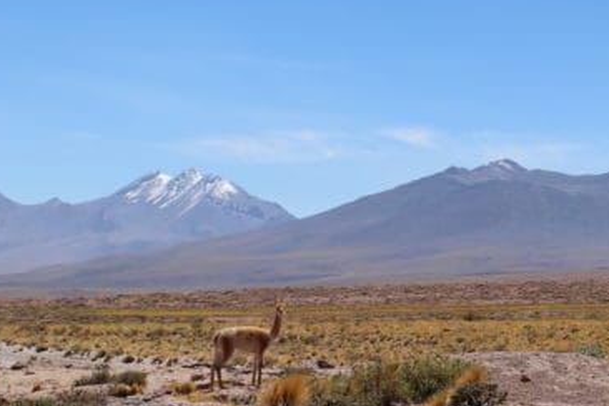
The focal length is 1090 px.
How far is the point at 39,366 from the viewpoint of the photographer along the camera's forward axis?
37.0 metres

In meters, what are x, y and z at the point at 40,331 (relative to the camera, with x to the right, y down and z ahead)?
(-13.71, 6.76, 57.95)

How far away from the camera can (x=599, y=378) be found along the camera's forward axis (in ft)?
59.2

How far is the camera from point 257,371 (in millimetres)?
22024

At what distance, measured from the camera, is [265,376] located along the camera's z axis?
26851 mm

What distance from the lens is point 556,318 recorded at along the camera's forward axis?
59.6 m

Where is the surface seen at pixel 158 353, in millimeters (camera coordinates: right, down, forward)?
(-5474, 5705, 41623)

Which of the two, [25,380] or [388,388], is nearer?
[388,388]

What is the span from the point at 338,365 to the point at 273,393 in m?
15.4

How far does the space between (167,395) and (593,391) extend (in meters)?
7.65

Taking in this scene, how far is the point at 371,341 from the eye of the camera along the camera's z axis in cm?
4520

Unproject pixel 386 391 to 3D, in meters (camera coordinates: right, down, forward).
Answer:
(1.39, 3.18, 18.24)

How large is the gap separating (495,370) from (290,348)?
24.1 metres

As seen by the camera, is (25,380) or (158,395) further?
(25,380)

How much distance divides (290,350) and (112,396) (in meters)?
18.9

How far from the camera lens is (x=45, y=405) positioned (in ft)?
57.9

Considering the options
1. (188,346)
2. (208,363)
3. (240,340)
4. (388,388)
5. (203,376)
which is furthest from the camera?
(188,346)

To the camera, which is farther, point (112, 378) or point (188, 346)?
point (188, 346)

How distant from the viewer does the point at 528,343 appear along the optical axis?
4129 cm

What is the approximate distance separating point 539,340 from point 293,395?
26660 millimetres

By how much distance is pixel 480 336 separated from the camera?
45.4 m

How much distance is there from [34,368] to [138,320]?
36077 mm

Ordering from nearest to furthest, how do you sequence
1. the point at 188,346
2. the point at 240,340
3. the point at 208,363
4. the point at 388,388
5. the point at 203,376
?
the point at 388,388, the point at 240,340, the point at 203,376, the point at 208,363, the point at 188,346
